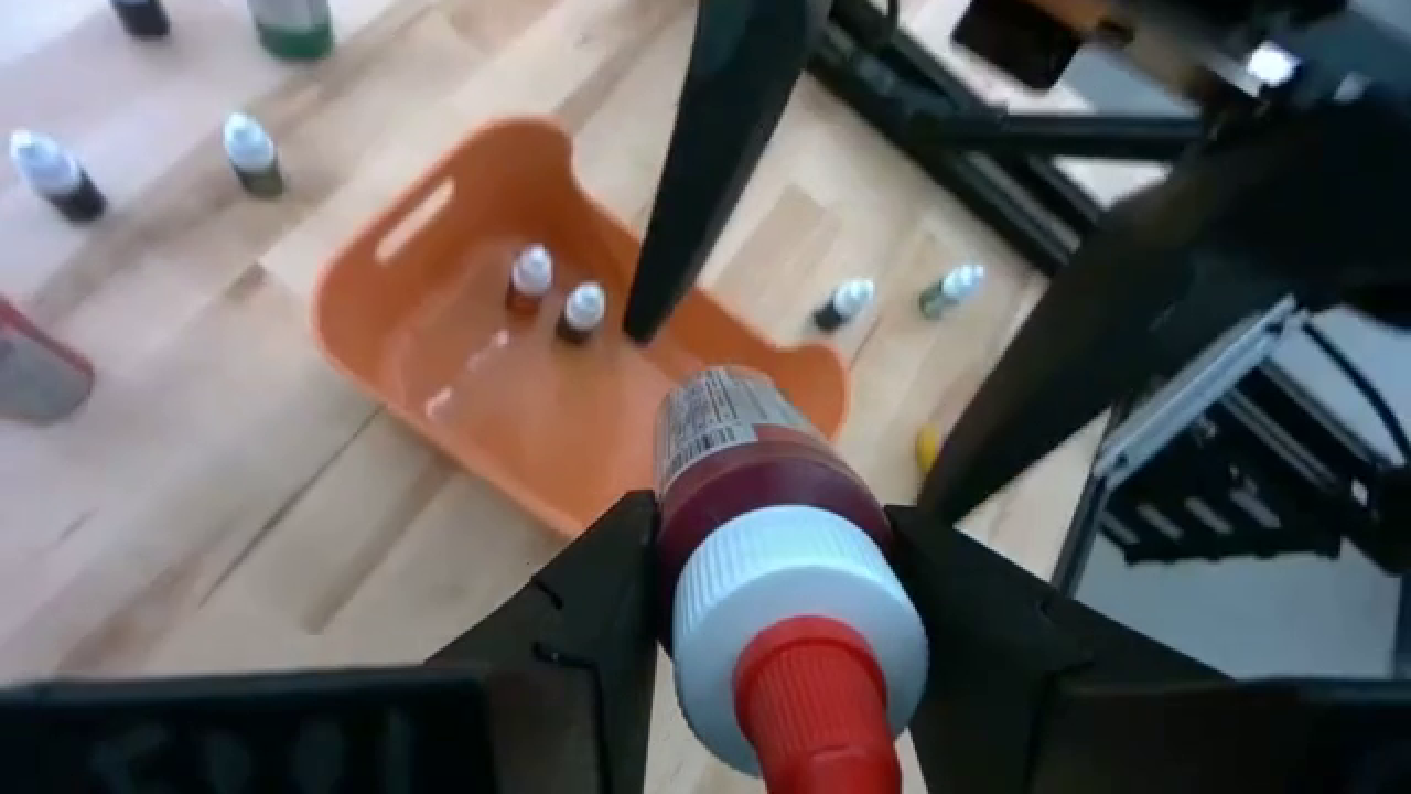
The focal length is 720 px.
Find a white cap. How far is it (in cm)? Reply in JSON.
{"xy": [248, 142], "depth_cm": 30.3}
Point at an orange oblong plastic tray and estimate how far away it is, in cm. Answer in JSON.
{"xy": [536, 406], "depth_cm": 35.2}
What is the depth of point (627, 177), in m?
0.41
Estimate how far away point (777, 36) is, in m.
0.10
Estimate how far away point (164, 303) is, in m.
0.31
